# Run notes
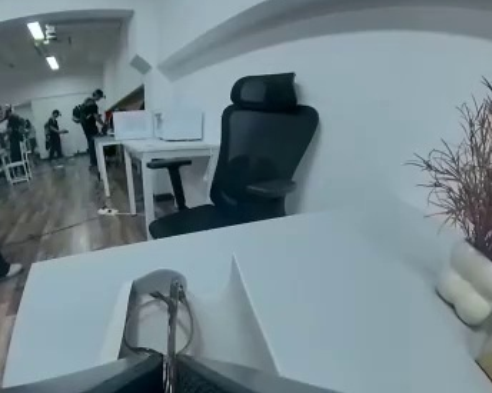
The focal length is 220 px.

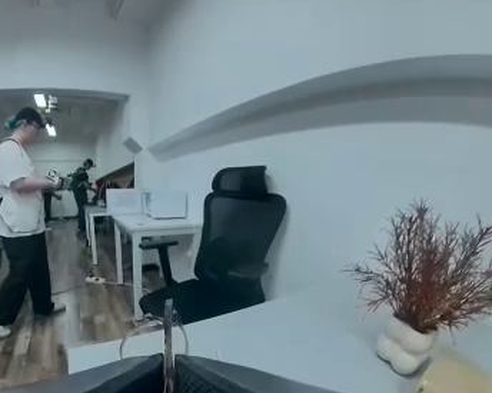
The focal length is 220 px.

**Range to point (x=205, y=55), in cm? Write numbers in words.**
One hundred fifty centimetres

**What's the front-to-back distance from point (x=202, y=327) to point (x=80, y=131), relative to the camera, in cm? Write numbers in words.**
Three hundred sixty centimetres

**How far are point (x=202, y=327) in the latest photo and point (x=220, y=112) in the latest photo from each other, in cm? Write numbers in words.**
One hundred twenty-seven centimetres

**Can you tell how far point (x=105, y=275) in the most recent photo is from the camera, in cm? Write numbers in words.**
One hundred ninety-eight centimetres

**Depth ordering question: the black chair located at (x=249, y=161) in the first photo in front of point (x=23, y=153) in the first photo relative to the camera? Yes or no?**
Yes

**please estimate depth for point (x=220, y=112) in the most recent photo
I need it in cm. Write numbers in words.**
One hundred thirty-six centimetres

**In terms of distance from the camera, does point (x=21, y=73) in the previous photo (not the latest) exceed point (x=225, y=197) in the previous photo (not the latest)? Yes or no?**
Yes

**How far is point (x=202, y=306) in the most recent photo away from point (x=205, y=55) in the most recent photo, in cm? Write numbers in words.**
One hundred sixty-six centimetres

